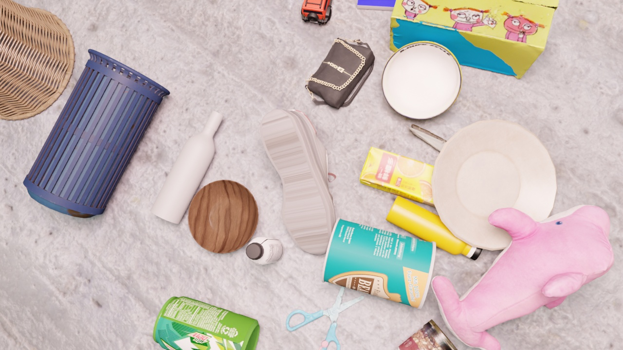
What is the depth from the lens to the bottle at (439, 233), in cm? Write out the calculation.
Edge pixels: (391, 207), (480, 253)
Actual size parallel to the image plane ≈ 15.3 cm
Size in the image = √((480 − 391)² + (253 − 207)²) = 100 px
Focal length ≈ 450 px
Distance from the camera = focal length × actual size / size in the image = 450 × 15.3 / 100 = 68.8 cm
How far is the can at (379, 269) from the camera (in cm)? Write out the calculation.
Edge pixels: (326, 249), (431, 277)
Actual size parallel to the image plane ≈ 15.8 cm
Size in the image = √((431 − 326)² + (277 − 249)²) = 109 px
Distance from the camera = focal length × actual size / size in the image = 450 × 15.8 / 109 = 65.2 cm
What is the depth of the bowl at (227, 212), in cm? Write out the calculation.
Edge pixels: (223, 179), (223, 253)
Actual size parallel to the image plane ≈ 12.2 cm
Size in the image = 253 − 179 = 74 px
Distance from the camera = focal length × actual size / size in the image = 450 × 12.2 / 74 = 74.2 cm
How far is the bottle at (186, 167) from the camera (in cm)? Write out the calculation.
Edge pixels: (219, 113), (163, 219)
Actual size parallel to the image plane ≈ 20.2 cm
Size in the image = √((219 − 163)² + (219 − 113)²) = 120 px
Distance from the camera = focal length × actual size / size in the image = 450 × 20.2 / 120 = 75.8 cm
